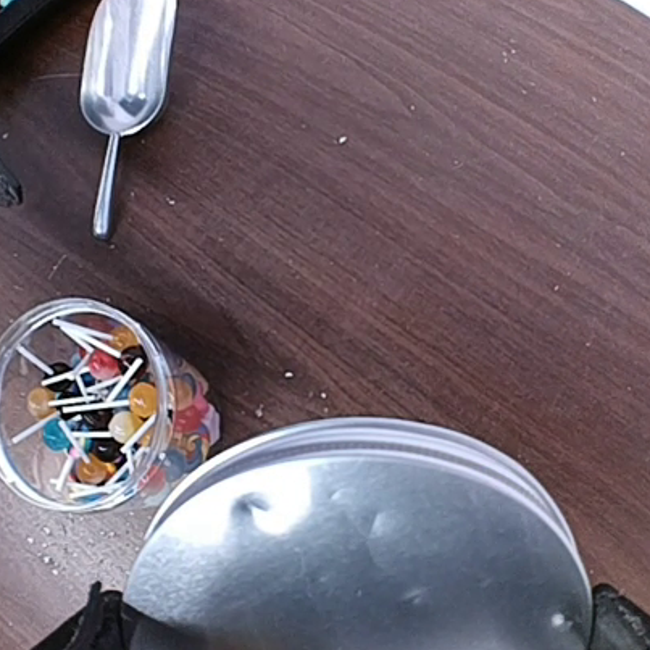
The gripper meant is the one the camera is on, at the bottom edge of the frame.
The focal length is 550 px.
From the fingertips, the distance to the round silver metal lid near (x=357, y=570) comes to 2.5 cm.
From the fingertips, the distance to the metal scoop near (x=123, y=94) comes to 33.1 cm.
